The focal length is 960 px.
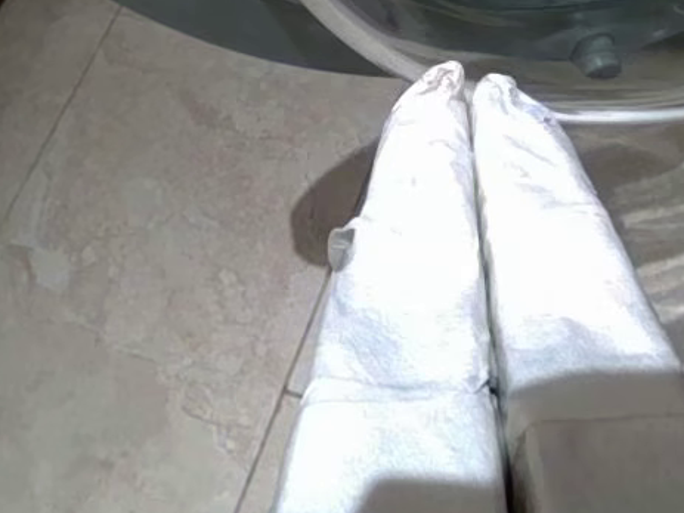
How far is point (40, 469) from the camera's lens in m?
0.84

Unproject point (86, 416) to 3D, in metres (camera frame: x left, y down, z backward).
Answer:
(0.220, 0.134, -0.847)

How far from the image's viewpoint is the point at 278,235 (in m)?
0.86

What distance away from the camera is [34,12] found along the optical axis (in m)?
1.02

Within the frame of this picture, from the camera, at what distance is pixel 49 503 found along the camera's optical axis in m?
0.83

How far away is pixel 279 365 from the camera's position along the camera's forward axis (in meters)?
0.82

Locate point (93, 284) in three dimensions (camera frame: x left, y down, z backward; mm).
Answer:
(227, 24, -889)

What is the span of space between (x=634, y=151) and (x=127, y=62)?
502 mm

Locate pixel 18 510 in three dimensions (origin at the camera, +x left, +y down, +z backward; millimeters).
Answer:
(269, 208, -831)

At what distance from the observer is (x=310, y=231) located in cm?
86.2

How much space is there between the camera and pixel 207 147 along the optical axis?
0.92 meters

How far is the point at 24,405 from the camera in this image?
2.832 feet

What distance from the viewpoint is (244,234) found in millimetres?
874
